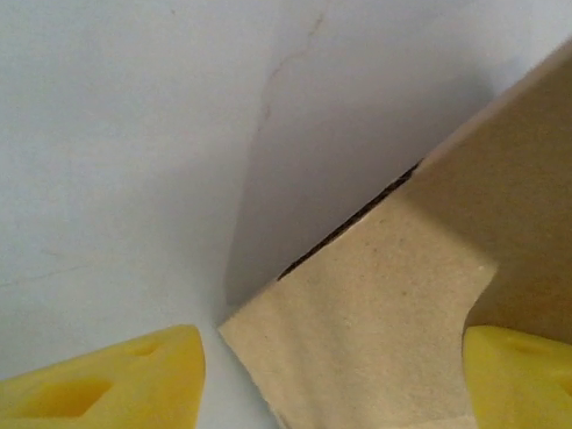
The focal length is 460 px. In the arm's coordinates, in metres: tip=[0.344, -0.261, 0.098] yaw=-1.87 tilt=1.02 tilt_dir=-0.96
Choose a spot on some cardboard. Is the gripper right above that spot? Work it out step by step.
Cardboard: at (558, 204)
Where the gripper would land: (163, 336)
Offset right in the picture ≈ 0.002 m
Offset up in the picture ≈ 0.023 m
Picture right, in the arm's axes = (cos(yaw), sin(yaw)) = (cos(-1.87), sin(-1.87)) = (-0.295, -0.956)
Picture up, in the arm's axes = (-sin(yaw), cos(yaw)) = (0.956, -0.295)
Move = offset right × picture right + offset up × picture up = 0.002 × (-0.295, -0.956) + 0.023 × (0.956, -0.295) = (0.021, -0.009) m
Goal = tip + move = (0.344, -0.261) + (0.021, -0.009) = (0.365, -0.270) m
Length of the move = √(0.021² + (-0.009)²) = 0.023 m
Lined up (within 0.02 m)? 0.023 ≥ 0.02, so no
